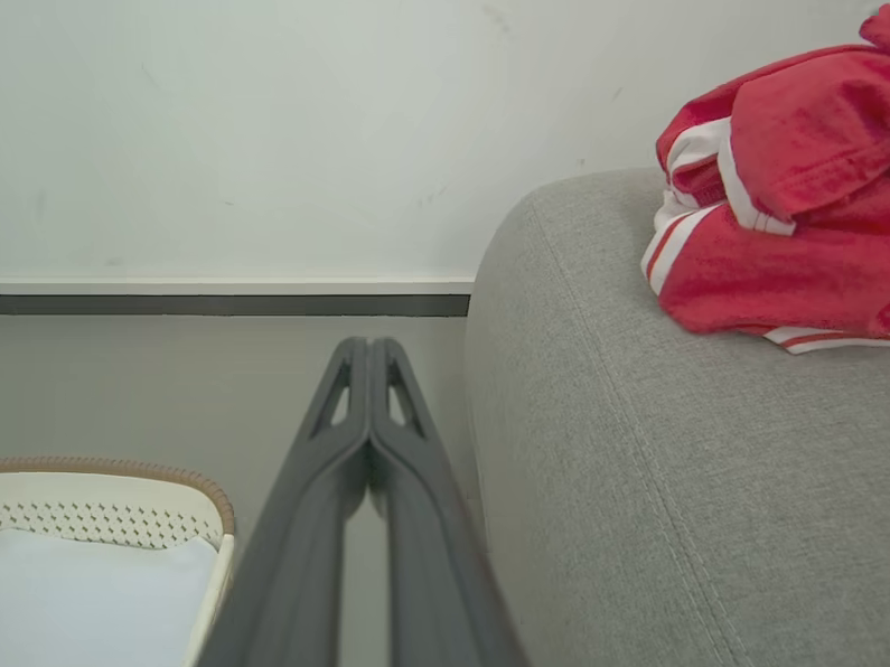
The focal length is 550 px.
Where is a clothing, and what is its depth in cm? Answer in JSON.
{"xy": [846, 196], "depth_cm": 23.7}
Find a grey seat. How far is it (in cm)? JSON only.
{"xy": [723, 499], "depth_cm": 22.3}
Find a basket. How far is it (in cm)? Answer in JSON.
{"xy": [53, 499], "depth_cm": 49.3}
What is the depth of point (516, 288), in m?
0.420
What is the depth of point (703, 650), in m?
0.196
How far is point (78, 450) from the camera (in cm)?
68.1
